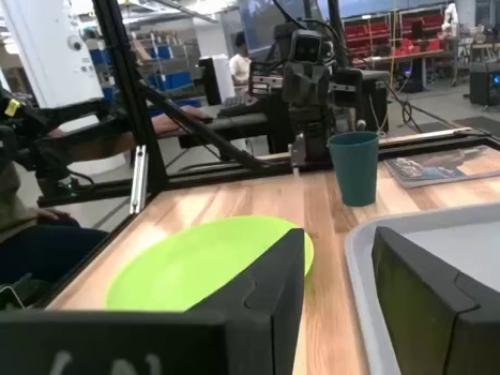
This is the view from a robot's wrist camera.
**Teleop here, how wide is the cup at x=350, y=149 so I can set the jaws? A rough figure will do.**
About 61mm.

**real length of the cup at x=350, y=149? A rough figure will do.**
About 115mm.

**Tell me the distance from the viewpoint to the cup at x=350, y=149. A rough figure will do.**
About 504mm.

